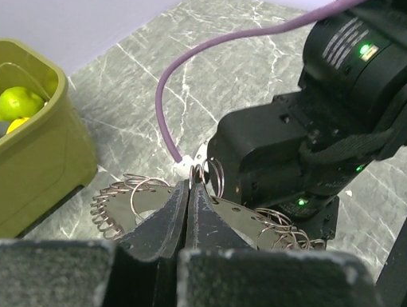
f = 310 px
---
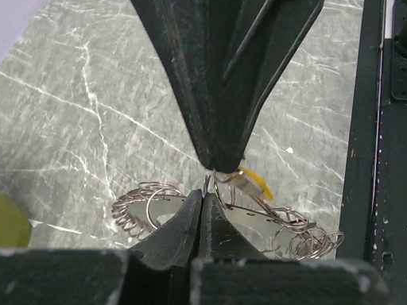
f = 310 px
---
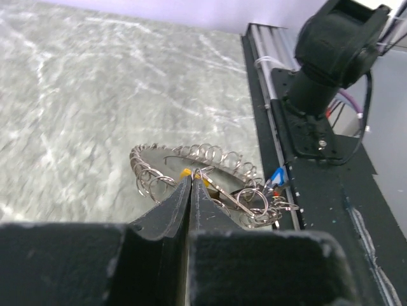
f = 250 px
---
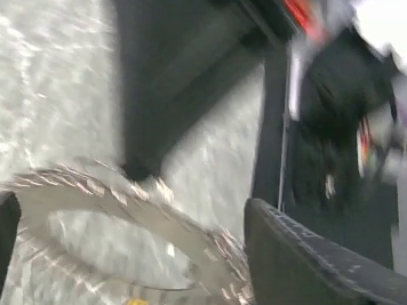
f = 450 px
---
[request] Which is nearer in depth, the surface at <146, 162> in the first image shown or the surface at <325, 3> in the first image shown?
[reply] the surface at <146, 162> in the first image shown
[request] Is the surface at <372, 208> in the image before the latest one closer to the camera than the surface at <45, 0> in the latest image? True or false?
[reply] true
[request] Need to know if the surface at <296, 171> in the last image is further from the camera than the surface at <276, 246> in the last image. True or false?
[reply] true
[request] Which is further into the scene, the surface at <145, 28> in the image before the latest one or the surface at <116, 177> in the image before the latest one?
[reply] the surface at <145, 28> in the image before the latest one
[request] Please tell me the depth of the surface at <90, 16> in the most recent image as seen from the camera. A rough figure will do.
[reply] around 65 centimetres
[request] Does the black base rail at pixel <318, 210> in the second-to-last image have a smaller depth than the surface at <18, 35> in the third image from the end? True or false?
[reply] true
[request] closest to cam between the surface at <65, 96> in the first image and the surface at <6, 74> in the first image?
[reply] the surface at <65, 96> in the first image
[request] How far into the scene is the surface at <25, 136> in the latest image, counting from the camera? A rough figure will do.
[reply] around 52 centimetres
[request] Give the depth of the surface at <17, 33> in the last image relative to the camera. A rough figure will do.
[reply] around 61 centimetres
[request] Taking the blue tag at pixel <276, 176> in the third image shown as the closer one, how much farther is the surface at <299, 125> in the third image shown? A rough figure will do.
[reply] around 5 centimetres
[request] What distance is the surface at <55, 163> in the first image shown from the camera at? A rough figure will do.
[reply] around 43 centimetres
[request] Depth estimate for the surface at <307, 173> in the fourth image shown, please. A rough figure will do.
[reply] around 52 centimetres
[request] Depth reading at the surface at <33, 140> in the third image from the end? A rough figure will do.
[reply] around 55 centimetres
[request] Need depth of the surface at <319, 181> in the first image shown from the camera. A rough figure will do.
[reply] around 22 centimetres
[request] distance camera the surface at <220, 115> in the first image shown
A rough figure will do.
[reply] around 56 centimetres
